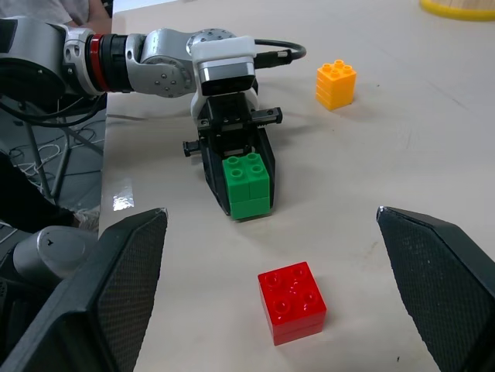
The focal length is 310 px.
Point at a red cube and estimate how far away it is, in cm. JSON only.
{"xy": [295, 308], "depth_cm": 16.5}
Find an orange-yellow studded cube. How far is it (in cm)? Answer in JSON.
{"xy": [336, 79], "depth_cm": 31.1}
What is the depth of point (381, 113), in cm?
32.4
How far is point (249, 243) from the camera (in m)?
0.24
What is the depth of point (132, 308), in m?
0.07
